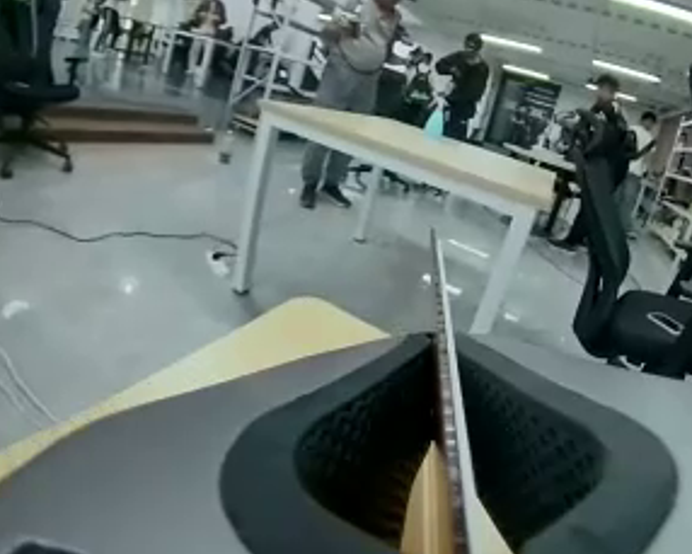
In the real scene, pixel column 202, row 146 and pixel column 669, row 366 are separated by 337.8 cm, point to point.
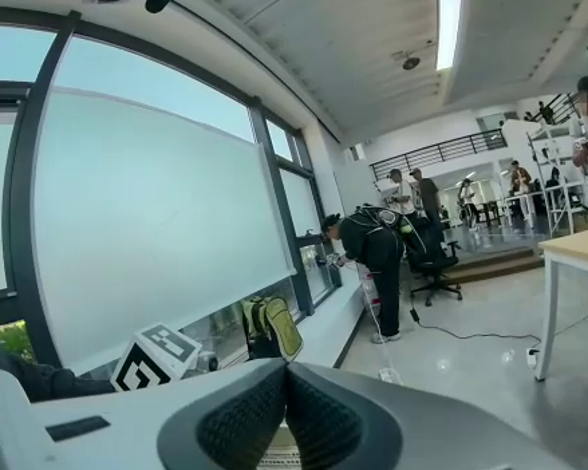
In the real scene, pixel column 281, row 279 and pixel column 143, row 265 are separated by 101.6 cm, point to point.
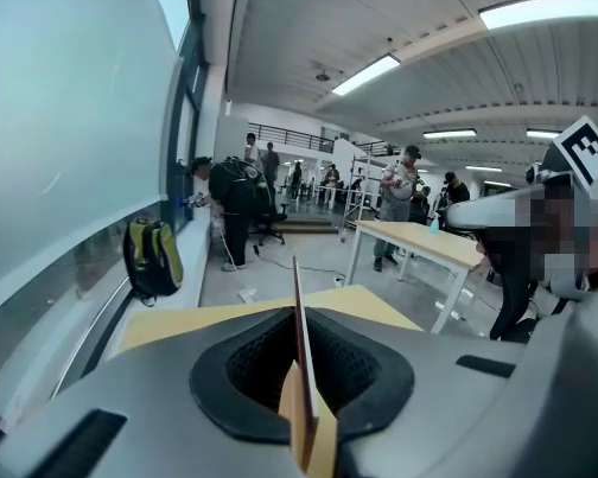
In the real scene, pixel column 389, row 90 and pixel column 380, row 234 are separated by 276.5 cm, point to point.
